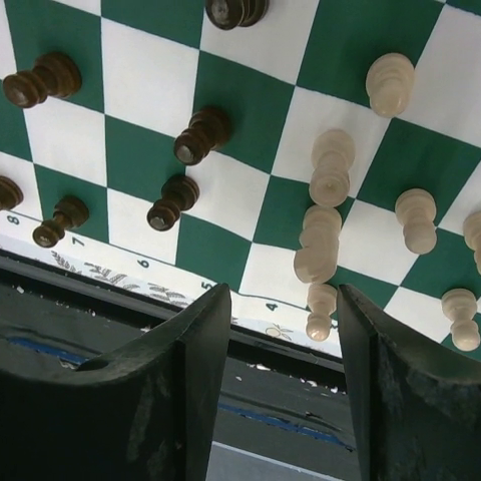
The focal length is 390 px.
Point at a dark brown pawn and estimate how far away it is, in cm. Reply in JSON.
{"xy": [55, 77], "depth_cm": 14.5}
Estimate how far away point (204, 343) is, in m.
0.11
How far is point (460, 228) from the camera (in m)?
0.16
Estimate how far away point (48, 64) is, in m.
0.14
